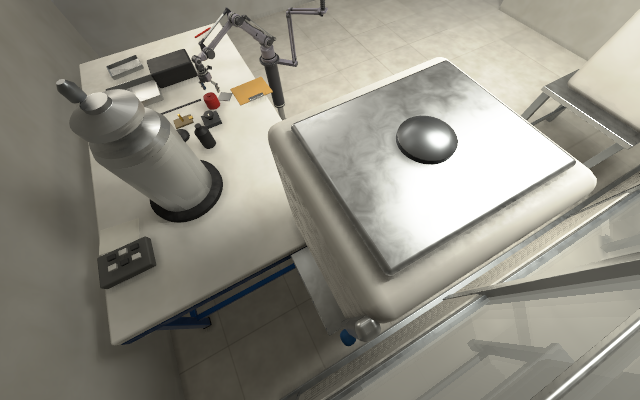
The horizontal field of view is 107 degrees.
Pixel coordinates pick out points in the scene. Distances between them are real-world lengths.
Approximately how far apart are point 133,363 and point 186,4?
4.320 metres

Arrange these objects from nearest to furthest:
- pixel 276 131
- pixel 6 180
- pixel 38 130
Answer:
pixel 276 131 < pixel 6 180 < pixel 38 130

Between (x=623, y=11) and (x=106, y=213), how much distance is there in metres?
5.524

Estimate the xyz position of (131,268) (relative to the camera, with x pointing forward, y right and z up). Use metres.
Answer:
(1.261, -0.988, -0.359)

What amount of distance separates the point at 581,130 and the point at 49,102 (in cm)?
510.4

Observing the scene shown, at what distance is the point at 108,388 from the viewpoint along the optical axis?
1241 mm

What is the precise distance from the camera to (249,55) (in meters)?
3.534

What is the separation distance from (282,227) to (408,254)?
0.961 m

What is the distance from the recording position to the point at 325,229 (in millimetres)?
606

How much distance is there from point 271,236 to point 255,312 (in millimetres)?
966

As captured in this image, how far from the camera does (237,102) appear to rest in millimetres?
1873

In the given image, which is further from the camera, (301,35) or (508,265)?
(301,35)

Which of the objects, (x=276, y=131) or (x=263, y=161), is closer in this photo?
(x=276, y=131)

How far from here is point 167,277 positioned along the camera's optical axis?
128.3 cm

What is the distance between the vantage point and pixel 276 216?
4.672ft

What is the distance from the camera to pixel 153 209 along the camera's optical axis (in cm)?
143.3

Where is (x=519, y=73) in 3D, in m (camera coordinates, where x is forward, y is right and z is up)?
(3.177, 2.636, 1.672)

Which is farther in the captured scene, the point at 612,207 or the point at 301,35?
the point at 301,35

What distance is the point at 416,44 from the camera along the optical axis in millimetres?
3530

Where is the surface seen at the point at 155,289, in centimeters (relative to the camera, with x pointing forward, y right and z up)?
(125.7, -86.0, -46.8)

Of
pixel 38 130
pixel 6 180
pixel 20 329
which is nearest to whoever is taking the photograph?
pixel 20 329

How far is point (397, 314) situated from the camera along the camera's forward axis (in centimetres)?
51.7

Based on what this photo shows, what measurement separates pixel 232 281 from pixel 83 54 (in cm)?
347.3
